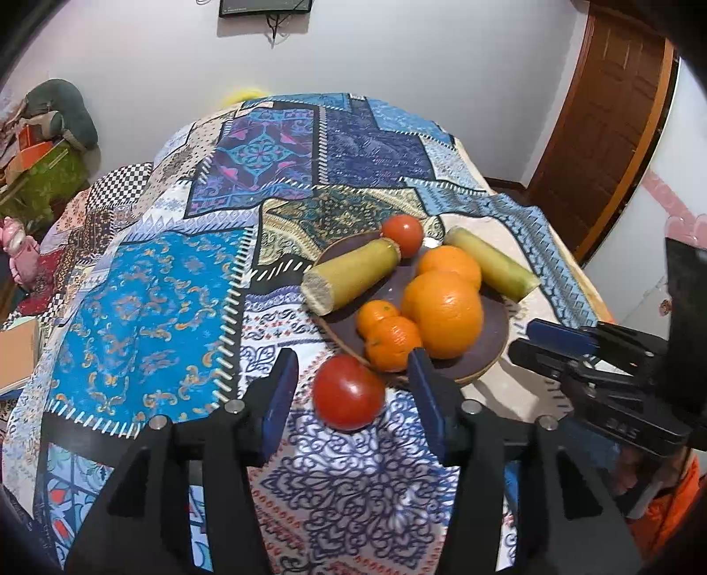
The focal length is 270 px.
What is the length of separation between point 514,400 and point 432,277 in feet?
0.44

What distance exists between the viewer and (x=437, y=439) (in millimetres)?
67

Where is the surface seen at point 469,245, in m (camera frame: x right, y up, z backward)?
(0.121, 0.042, -0.265)

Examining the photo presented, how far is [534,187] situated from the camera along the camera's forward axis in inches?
72.21

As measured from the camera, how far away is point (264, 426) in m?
0.07

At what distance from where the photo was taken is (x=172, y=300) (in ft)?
0.71

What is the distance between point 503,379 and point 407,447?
110 mm

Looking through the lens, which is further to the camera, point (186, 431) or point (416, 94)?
point (416, 94)

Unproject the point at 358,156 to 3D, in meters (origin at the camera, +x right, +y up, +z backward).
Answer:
(0.007, 0.231, -0.451)

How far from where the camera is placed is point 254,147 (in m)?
0.41

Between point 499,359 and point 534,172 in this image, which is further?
point 534,172

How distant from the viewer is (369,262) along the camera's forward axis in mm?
236

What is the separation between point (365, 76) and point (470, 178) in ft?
3.37

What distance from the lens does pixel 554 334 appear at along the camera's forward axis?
0.16 meters

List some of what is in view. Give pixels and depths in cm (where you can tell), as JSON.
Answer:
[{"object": "brown door", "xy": [606, 124]}, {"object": "dark round plate", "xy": [485, 363], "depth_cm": 19.7}, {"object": "red tomato", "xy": [402, 235], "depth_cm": 27.6}, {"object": "patchwork cloth", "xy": [146, 310], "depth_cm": 19.8}]

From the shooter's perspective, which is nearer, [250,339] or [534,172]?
[250,339]

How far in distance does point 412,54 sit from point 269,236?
1.42 m

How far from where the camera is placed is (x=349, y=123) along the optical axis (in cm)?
48.7
